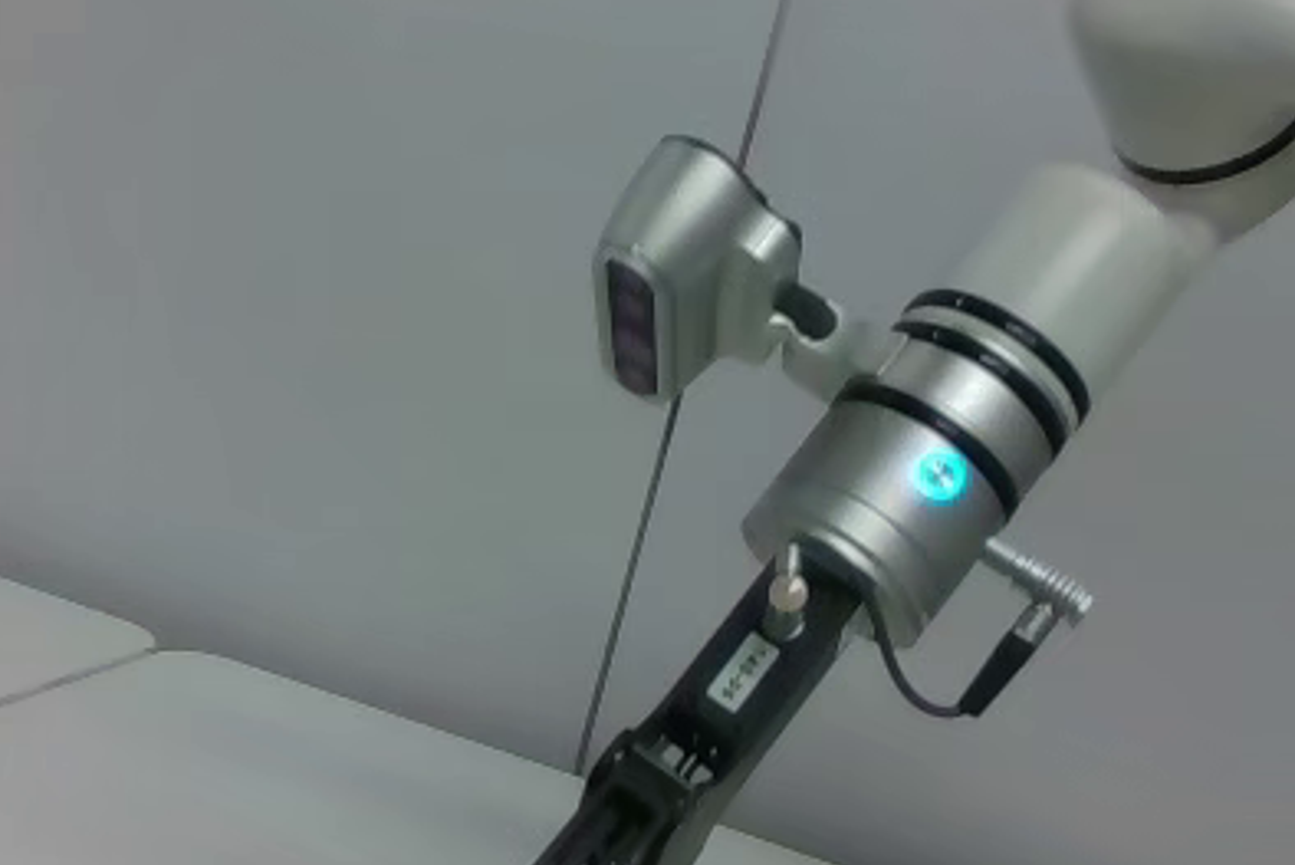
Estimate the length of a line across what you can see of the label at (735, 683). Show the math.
True span ≈ 2.1 cm
Edge pixels: (719, 706), (765, 642)
Span in pixels = √((765 - 719)² + (706 - 642)²) = 79 px
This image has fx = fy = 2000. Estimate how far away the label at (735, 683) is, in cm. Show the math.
Distance = focal length × true span / span in pixels = 2000 × 2.1 / 79 = 53.2 cm
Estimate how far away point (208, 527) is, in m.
0.90
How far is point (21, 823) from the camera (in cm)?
64.9
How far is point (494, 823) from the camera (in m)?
0.76
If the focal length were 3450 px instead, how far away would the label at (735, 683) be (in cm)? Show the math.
Distance = focal length × true span / span in pixels = 3450 × 2.1 / 79 = 91.7 cm
